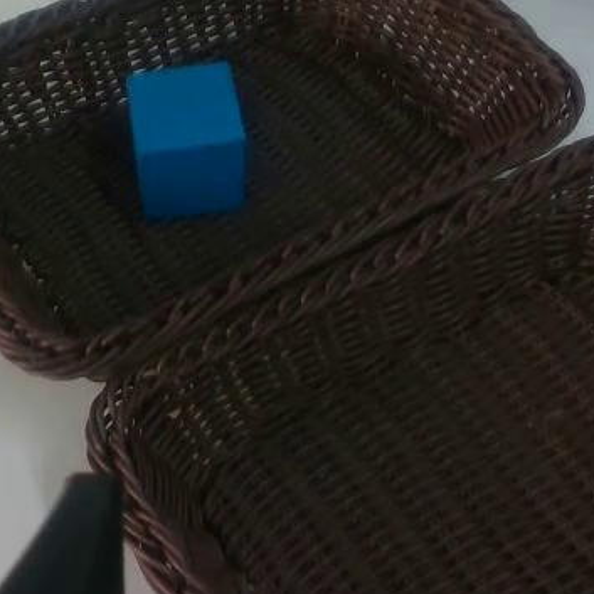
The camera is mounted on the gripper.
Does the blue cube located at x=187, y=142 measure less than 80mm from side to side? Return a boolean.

true

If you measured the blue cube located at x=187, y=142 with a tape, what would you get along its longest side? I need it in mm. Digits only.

71

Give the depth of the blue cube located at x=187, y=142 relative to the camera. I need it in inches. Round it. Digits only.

18

